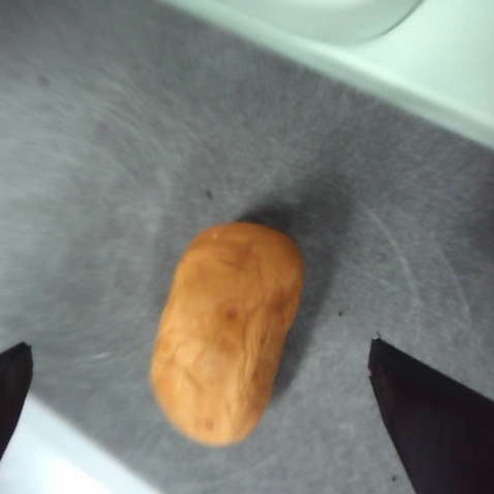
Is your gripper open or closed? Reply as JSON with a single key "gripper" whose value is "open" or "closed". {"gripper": "open"}
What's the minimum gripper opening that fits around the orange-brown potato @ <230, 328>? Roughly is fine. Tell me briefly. Best guess: 0.05 meters.
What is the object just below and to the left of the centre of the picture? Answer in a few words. An orange-brown, potato-like object
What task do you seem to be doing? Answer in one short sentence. I seem to be reaching to pick up a potato-like object from a grey surface.
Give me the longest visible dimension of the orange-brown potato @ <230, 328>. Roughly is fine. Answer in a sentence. I'd guess 0.09 meters.
